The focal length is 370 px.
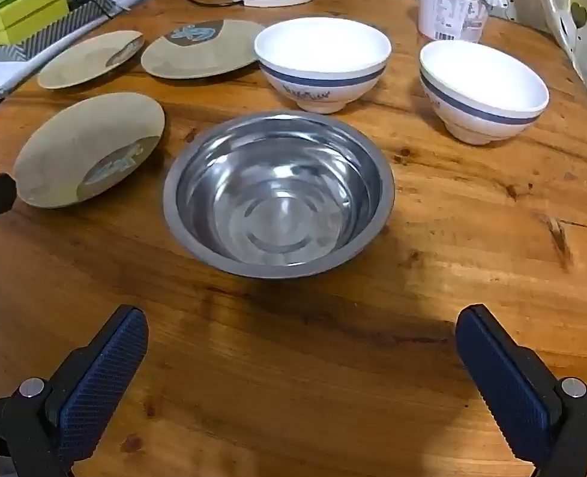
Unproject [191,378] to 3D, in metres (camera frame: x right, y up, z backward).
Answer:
(-0.052, -0.073, -0.175)

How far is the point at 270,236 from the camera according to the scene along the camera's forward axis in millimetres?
227

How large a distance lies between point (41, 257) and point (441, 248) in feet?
0.897

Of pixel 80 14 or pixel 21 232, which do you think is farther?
pixel 80 14

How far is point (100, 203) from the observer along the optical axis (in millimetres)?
249

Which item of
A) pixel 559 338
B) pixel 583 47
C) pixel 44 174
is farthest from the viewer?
pixel 583 47

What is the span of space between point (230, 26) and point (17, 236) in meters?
0.340

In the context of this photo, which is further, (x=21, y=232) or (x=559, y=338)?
(x=21, y=232)

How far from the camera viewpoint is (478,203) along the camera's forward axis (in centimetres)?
23.9

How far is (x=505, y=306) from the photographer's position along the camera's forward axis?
192 millimetres

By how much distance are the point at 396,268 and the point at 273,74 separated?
16.5cm

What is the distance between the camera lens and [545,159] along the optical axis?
26.7 cm

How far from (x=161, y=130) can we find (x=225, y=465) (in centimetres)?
24.4

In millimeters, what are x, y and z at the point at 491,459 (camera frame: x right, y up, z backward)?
(97, -114, -141)

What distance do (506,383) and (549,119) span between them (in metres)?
0.354

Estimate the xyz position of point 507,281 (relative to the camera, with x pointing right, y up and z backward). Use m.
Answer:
(0.132, -0.030, -0.201)

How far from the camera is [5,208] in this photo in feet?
0.459

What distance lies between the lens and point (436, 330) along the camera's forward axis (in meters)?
0.187

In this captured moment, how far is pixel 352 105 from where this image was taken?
1.025ft

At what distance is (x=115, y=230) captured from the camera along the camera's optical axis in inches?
9.19

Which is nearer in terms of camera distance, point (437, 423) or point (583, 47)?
point (437, 423)

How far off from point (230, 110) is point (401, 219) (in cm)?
17.9

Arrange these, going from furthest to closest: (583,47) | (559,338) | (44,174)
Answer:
1. (583,47)
2. (44,174)
3. (559,338)
